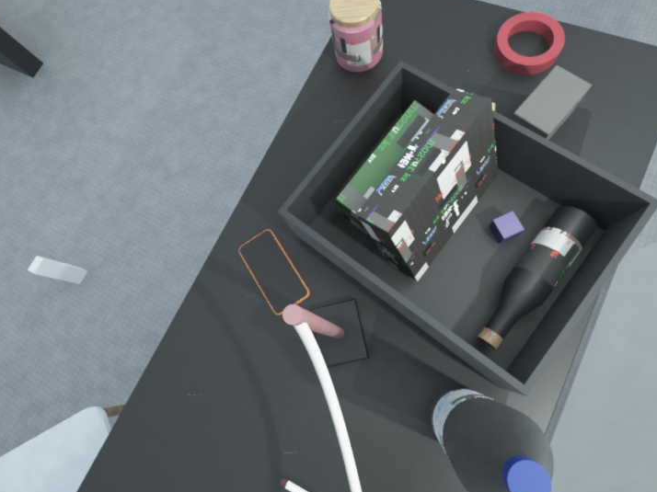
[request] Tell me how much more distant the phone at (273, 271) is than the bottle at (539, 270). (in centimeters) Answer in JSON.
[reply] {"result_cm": 12.0}
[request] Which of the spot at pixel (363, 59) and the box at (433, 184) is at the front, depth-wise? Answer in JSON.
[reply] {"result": "box at (433, 184)"}
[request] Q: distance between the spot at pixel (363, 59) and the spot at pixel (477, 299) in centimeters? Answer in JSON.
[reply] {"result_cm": 46.4}
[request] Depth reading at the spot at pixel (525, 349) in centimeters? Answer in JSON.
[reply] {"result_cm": 56.9}
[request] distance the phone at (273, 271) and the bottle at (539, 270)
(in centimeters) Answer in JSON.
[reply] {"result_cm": 40.6}
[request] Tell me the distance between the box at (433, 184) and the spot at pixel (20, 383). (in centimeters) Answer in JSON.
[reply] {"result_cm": 196.1}
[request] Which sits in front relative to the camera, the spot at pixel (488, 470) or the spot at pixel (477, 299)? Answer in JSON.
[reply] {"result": "spot at pixel (488, 470)"}
